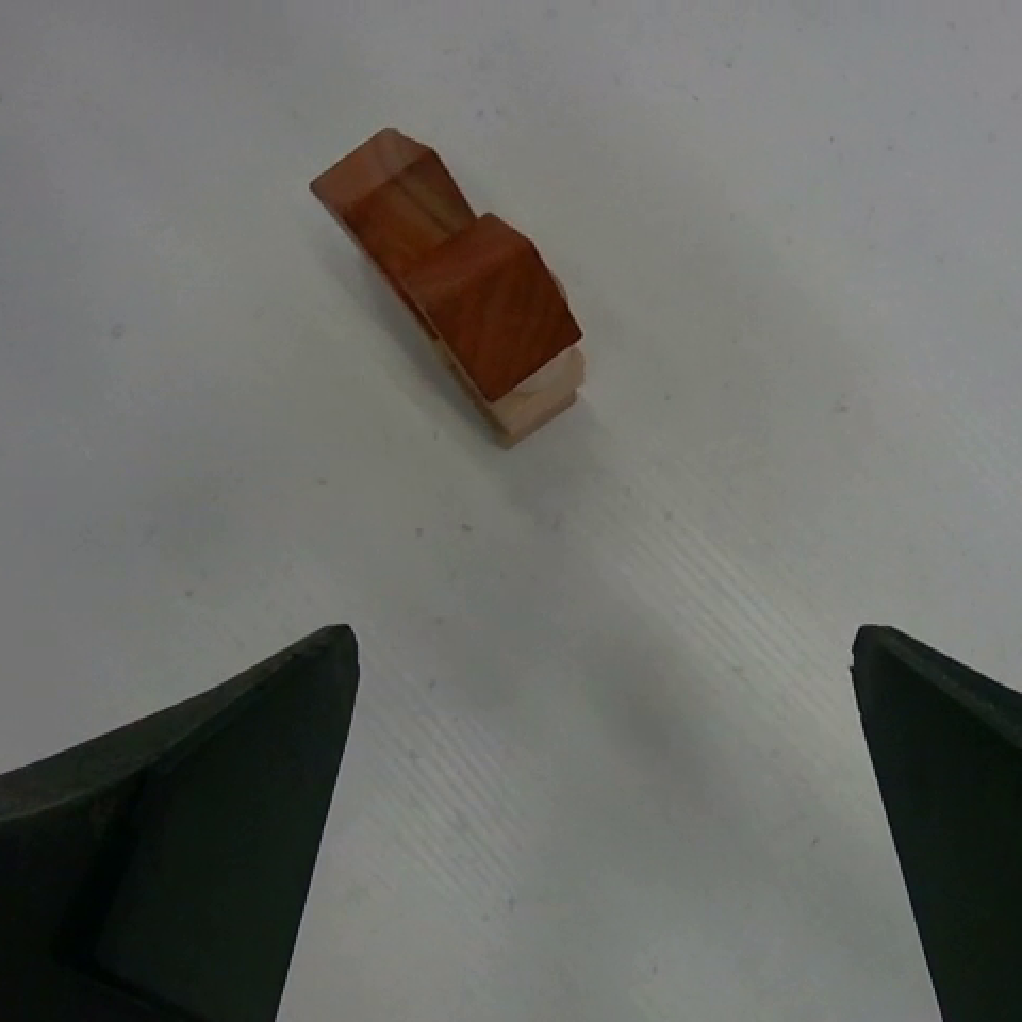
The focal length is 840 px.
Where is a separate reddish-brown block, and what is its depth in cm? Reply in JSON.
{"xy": [486, 292], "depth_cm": 19.2}
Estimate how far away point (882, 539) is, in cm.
28.1
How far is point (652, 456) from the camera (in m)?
0.279
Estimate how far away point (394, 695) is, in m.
0.269
